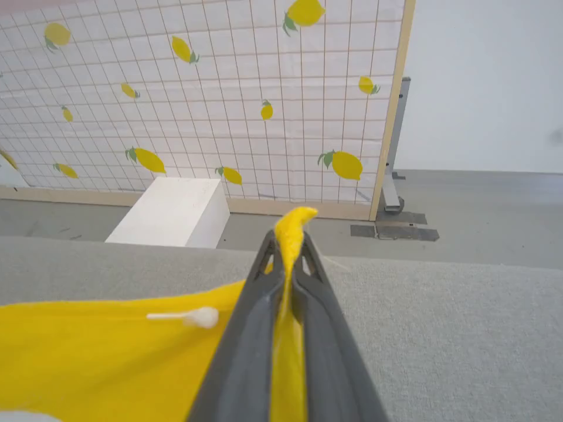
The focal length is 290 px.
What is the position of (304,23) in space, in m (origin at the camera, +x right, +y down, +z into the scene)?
(0.046, -0.375, 0.568)

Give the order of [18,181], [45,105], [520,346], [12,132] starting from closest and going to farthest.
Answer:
1. [520,346]
2. [45,105]
3. [12,132]
4. [18,181]

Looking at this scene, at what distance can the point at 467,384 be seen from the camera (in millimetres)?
237

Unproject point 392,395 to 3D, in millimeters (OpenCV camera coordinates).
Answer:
(90, 150, 234)

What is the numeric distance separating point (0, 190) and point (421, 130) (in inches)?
61.83

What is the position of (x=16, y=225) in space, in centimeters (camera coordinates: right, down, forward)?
(-98.1, 5.5, 102.1)

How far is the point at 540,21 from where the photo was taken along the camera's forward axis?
63.9cm

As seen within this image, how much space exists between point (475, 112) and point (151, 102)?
2.898ft

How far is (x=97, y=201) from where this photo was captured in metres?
1.041

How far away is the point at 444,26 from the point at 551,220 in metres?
0.642

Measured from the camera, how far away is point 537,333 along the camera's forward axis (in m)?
0.267

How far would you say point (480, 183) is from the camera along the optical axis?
94.0cm

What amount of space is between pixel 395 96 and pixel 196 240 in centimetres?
58.2

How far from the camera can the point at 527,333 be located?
0.880 ft

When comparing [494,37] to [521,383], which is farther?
[494,37]

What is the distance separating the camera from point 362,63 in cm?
60.0

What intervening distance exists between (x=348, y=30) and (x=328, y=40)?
0.042m

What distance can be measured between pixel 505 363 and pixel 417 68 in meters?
0.729

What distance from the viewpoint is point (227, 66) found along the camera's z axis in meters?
0.649

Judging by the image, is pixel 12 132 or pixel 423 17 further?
pixel 12 132

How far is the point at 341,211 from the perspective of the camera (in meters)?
0.880

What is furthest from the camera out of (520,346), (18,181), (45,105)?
(18,181)
